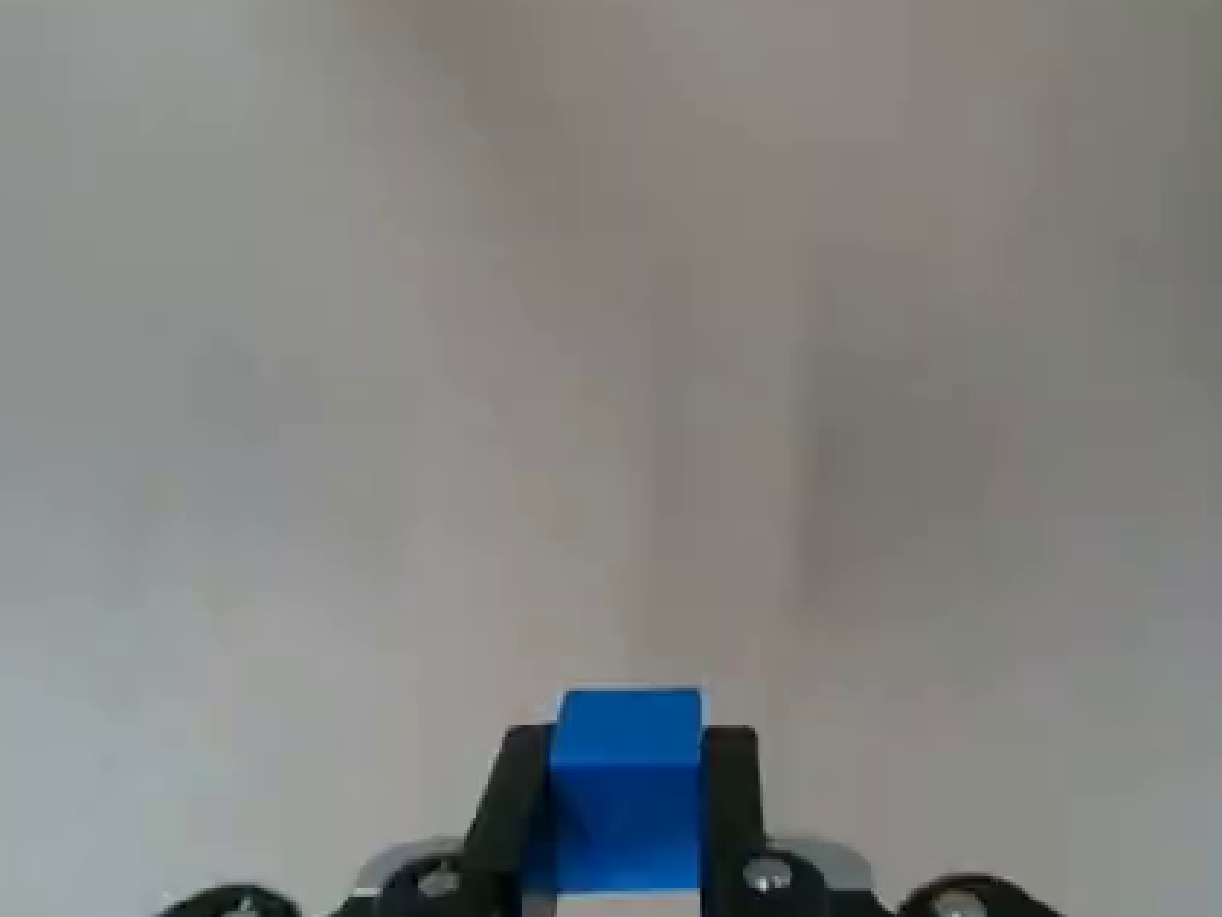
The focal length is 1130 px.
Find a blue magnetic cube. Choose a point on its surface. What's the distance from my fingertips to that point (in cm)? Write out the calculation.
Where the fingertips would meet: pixel (638, 776), depth ≈ 15.6 cm
Blue magnetic cube: pixel (628, 747), depth ≈ 13.8 cm
Ahead = object depth − fingertip depth = 13.8 − 15.6 = -1.8 cm
Right of the fingertips ≈ 0.0 cm
Down from the fingertips ≈ -1.0 cm
Total distance = √(ahead² + right² + down²) = √((-1.8)² + 0.0² + (-1.0)²) = 2.1 cm
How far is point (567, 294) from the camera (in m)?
0.238
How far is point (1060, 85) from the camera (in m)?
0.244
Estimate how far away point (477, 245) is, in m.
0.238
